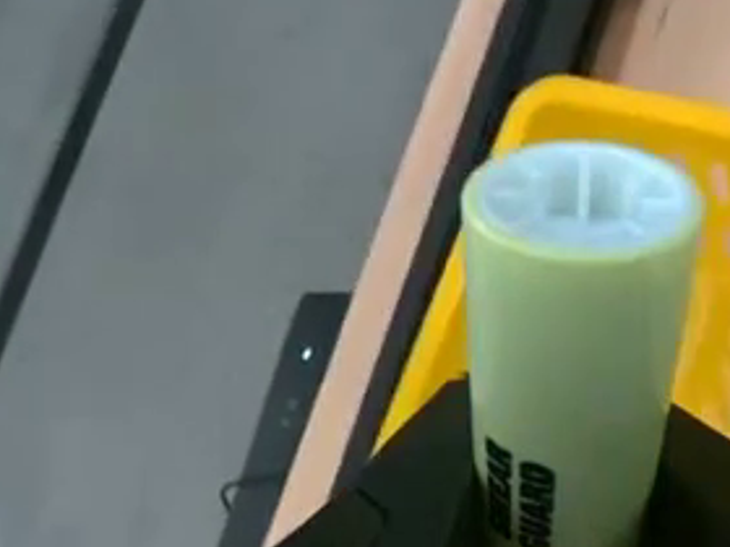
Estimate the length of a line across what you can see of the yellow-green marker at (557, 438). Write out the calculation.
Physical size: about 1.7 cm
Edge pixels: (473, 438), (663, 438)
Apparent size = 663 - 473 = 190 px
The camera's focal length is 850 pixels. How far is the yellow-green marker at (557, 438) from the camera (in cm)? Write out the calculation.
Depth = focal length * physical size / apparent size = 850 * 1.7 / 190 = 7.6 cm
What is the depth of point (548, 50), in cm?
20.3
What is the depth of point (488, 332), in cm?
6.9
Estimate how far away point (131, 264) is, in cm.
150.0
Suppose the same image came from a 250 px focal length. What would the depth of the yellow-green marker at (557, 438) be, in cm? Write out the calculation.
Depth = focal length * physical size / apparent size = 250 * 1.7 / 190 = 2.2 cm
